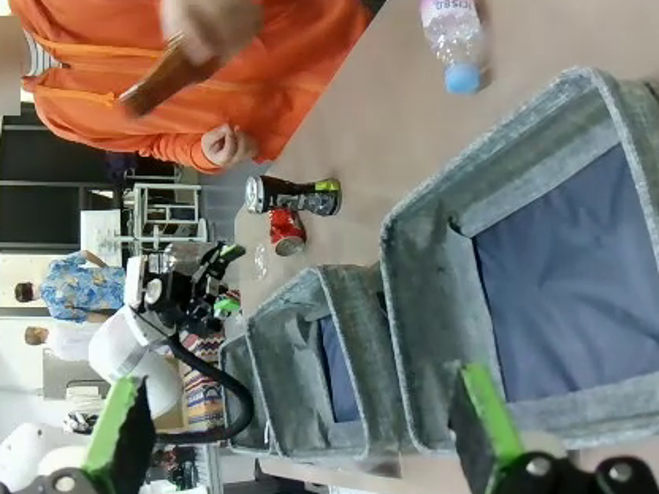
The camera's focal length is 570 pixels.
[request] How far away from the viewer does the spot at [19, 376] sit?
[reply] About 5.152 meters
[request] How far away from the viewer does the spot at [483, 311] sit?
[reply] About 0.519 meters
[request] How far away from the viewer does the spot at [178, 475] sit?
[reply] About 2.755 meters
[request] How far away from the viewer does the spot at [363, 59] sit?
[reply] About 0.737 meters
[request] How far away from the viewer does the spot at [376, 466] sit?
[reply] About 0.715 meters
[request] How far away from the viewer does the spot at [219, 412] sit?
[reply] About 2.195 meters
